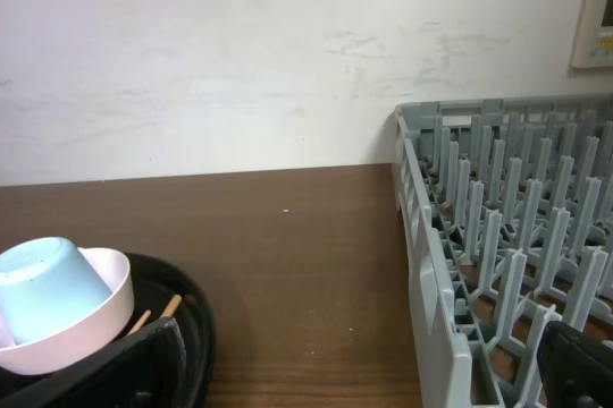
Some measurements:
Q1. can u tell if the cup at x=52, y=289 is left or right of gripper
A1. left

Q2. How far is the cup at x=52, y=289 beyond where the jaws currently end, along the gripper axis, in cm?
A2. 15.7 centimeters

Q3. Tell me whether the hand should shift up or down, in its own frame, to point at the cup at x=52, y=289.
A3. down

